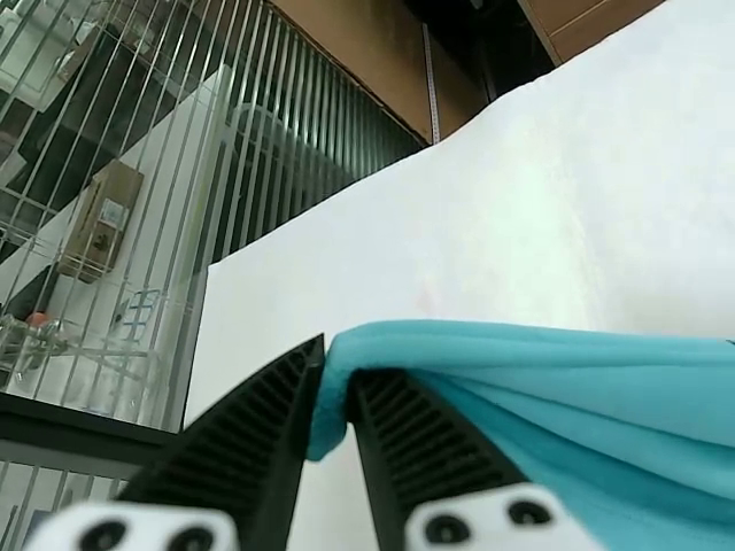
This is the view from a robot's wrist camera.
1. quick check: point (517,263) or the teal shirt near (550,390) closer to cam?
The teal shirt near (550,390).
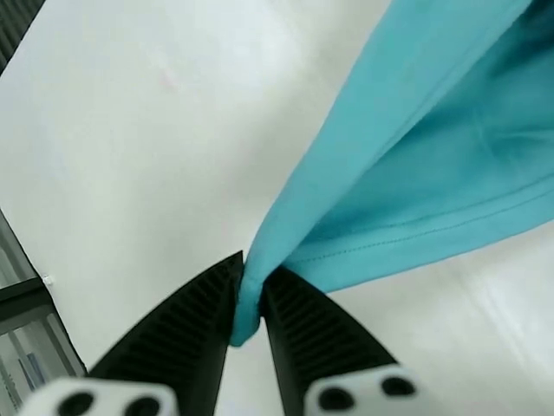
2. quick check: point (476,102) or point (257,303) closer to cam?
Point (257,303).
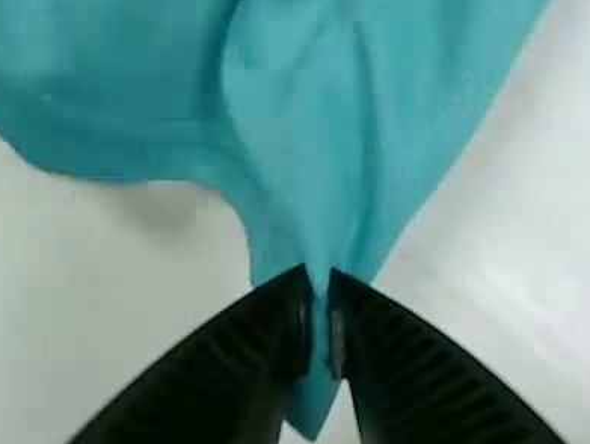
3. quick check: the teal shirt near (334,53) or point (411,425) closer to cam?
Point (411,425).
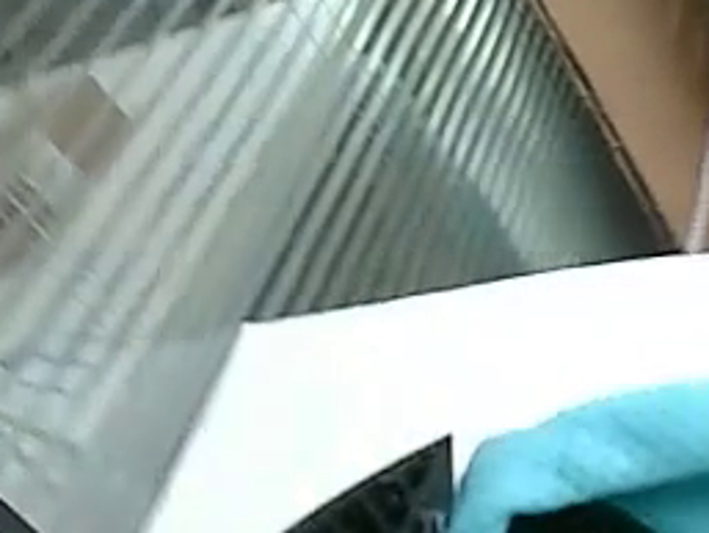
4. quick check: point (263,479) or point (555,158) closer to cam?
Point (263,479).
